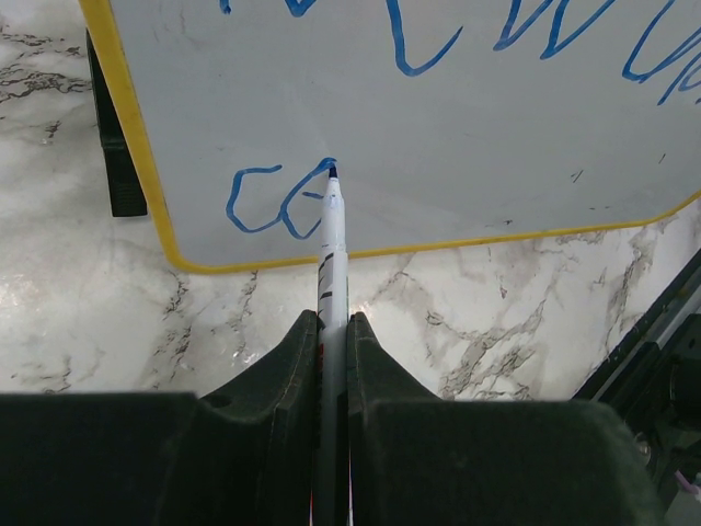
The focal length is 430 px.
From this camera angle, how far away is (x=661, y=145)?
7.75 inches

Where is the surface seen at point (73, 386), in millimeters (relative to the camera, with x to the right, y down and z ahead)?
(-111, 47, 168)

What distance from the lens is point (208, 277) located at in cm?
20.0

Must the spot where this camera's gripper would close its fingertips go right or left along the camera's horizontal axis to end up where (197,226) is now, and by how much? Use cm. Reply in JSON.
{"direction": "left", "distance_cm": 5.3}

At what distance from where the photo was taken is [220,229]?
0.168m

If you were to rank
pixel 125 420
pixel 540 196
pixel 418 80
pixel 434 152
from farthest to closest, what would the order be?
1. pixel 540 196
2. pixel 434 152
3. pixel 418 80
4. pixel 125 420

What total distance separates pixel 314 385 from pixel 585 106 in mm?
141

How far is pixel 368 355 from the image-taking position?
0.339ft

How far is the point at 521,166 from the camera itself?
0.183 metres

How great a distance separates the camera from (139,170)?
0.131 m

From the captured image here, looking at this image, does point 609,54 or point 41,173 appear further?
point 41,173

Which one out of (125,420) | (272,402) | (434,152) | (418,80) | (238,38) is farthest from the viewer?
(434,152)

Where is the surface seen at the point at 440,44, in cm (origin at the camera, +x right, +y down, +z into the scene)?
(2.5, -6.3, 12.0)

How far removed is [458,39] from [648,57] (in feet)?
0.250

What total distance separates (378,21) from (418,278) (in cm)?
17.6

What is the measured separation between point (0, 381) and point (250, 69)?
14.7 centimetres

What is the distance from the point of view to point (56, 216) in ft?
0.561

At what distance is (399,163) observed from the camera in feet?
0.529

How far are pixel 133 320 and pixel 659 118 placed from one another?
0.239 meters

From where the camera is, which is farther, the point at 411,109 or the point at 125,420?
the point at 411,109

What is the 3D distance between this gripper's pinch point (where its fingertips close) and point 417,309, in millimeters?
124

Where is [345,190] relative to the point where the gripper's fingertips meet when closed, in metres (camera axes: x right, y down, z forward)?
(0.003, -0.049, 0.017)

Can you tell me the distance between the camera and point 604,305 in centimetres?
37.4

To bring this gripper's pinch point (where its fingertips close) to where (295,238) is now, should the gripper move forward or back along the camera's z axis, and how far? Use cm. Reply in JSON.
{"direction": "forward", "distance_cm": 3.9}

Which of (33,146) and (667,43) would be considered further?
(33,146)

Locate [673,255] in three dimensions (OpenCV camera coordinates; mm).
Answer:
(342, -13, 454)

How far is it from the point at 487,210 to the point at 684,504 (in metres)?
0.404
